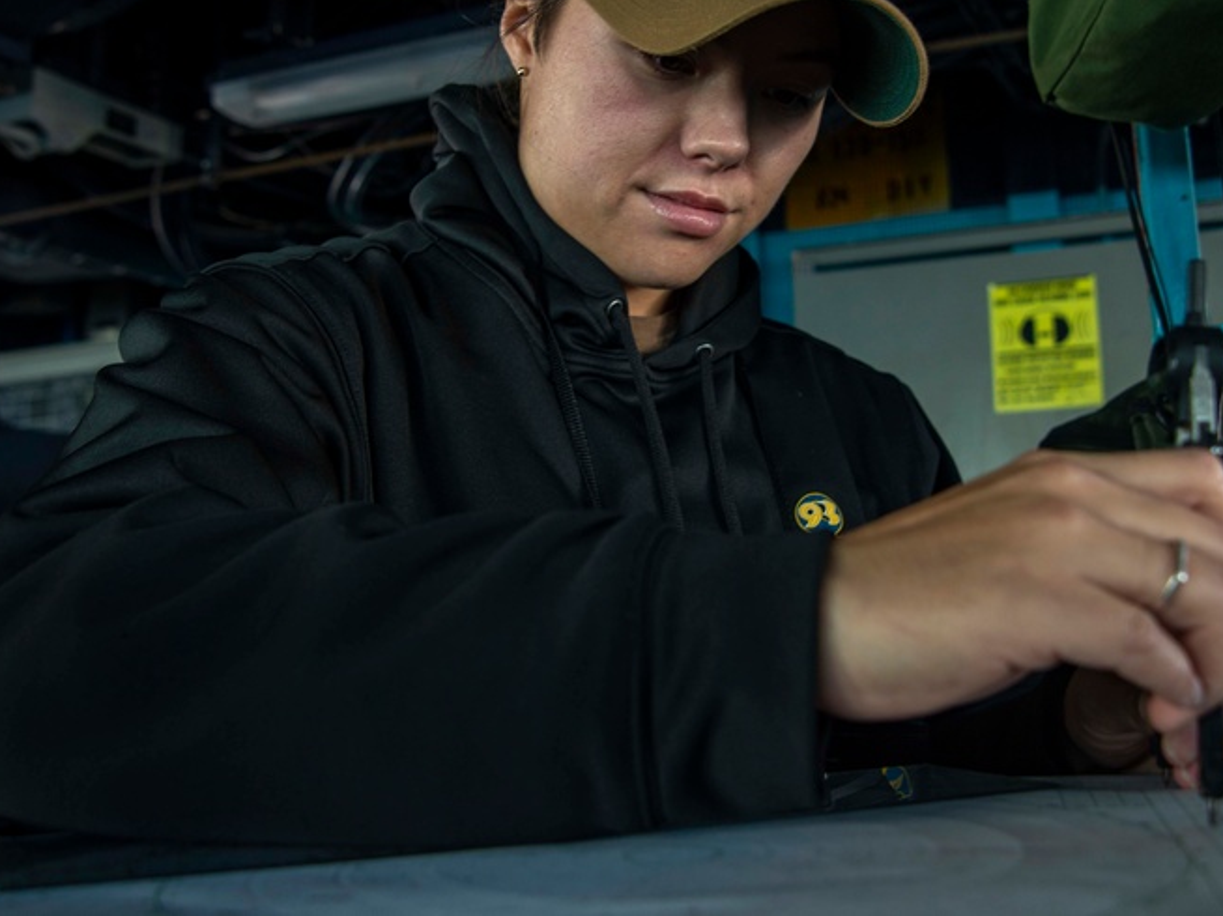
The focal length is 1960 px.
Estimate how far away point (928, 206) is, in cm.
307.6
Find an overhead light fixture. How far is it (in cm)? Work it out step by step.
Pixel: (361, 79)
Opposite edges: (212, 105), (500, 53)
Size in pixels = sqrt((500 - 212)^2 + (105 - 53)^2) = 293 px
Physical size ≈ 42.1 cm
Distance = focal length * physical size / size in pixels = 1960 * 42.1 / 293 = 281.6 cm
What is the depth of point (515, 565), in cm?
81.0
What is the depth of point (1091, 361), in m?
2.78
